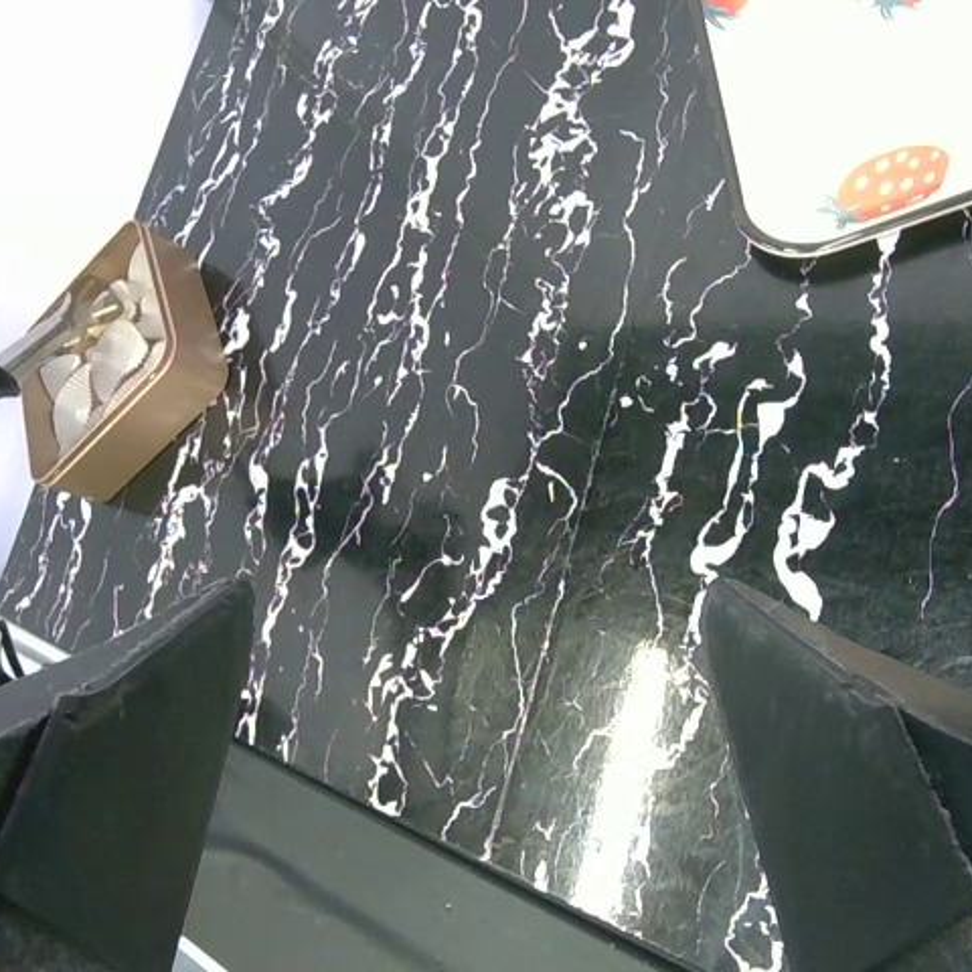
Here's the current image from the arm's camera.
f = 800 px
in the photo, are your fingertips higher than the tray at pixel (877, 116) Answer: No.
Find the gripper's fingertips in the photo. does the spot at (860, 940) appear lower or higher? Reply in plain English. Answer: The spot at (860, 940) is lower in the photo.
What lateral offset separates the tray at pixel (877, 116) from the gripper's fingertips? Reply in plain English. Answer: The lateral move that lines the hand up with the tray at pixel (877, 116) is 20.5 centimeters right.
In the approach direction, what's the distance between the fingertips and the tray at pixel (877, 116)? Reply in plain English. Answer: The forward distance from the fingertips along the tool axis to the tray at pixel (877, 116) is 32.6 centimeters.
